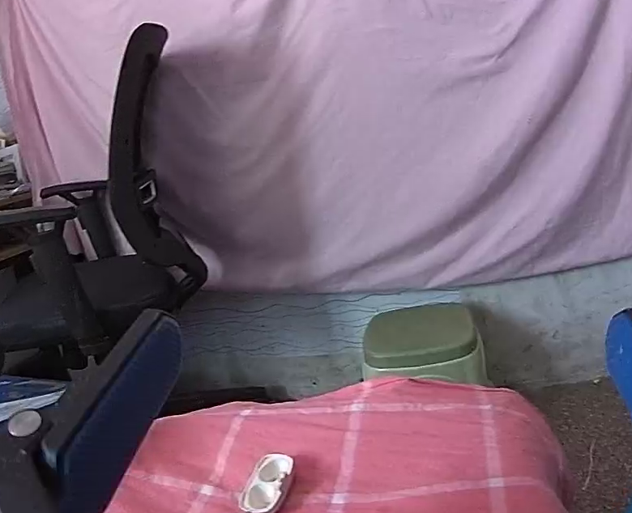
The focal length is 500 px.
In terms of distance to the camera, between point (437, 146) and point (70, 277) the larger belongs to point (437, 146).
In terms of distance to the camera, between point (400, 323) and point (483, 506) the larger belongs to point (400, 323).
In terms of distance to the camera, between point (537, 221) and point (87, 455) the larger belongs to point (537, 221).
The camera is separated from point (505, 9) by 0.874m.
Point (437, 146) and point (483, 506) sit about 0.833m from each other.
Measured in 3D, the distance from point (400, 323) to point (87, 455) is 0.991m.
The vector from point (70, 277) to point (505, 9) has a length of 0.969m.
